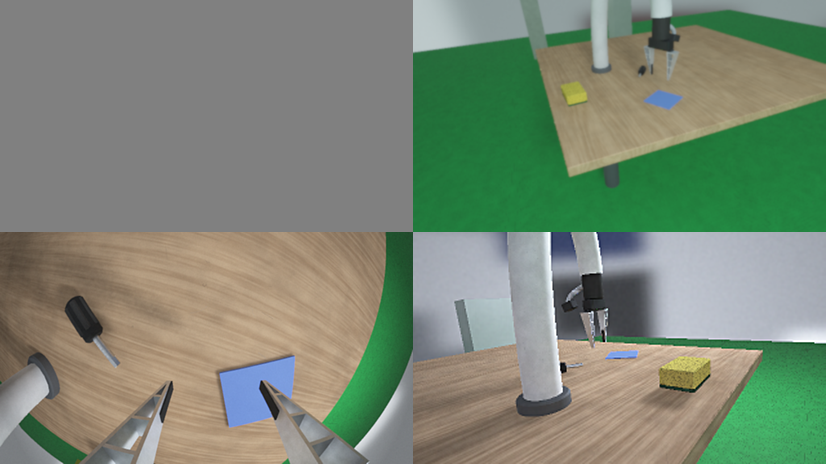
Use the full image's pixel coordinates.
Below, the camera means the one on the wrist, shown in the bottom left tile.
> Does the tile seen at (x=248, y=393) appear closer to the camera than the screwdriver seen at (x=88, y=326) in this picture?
No.
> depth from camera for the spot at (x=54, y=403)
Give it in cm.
19.4cm.
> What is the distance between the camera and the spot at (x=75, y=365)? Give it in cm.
16.5cm.
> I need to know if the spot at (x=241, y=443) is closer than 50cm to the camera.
Yes.
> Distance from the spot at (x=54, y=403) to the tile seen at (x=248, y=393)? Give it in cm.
37.4cm.
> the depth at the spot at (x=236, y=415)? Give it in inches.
7.7in.
